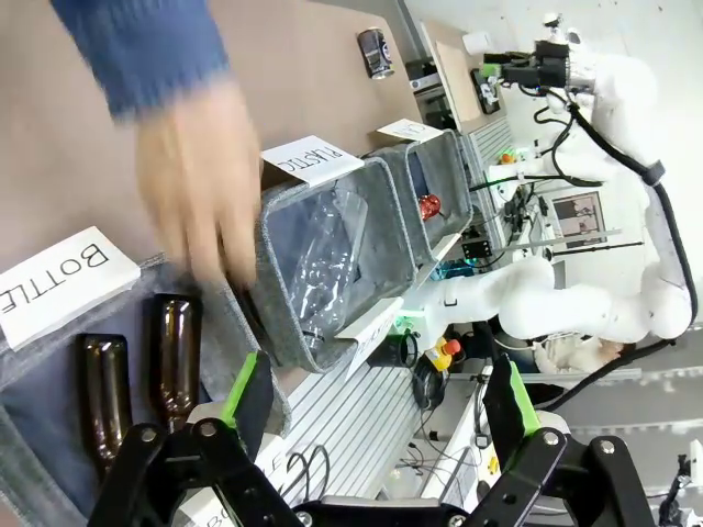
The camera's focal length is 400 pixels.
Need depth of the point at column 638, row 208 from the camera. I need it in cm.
It's 254.9 centimetres away.
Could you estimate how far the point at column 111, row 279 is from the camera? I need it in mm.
Maybe 287 millimetres.
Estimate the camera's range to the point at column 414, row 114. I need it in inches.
37.2 inches, roughly.
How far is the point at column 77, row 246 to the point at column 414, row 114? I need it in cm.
84.3 centimetres or so.
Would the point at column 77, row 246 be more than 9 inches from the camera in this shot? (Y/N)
Y
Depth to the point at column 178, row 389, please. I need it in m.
Estimated at 0.366 metres.
